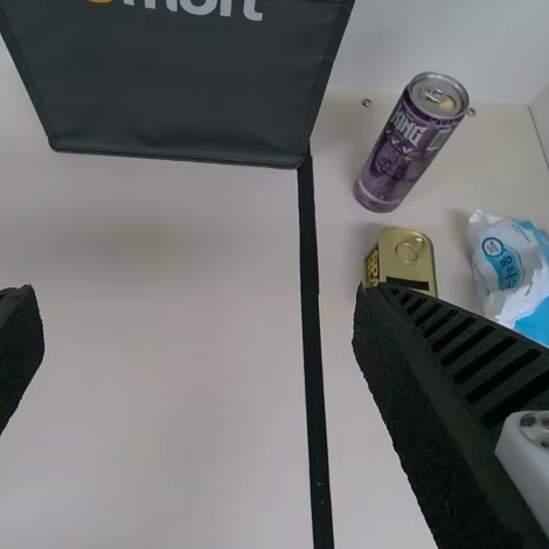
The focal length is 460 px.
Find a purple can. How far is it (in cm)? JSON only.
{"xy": [433, 104], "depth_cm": 39.4}
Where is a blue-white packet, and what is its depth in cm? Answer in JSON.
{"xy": [522, 292], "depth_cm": 41.9}
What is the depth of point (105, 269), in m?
0.467
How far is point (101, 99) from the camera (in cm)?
46.0
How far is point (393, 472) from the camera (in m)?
0.404
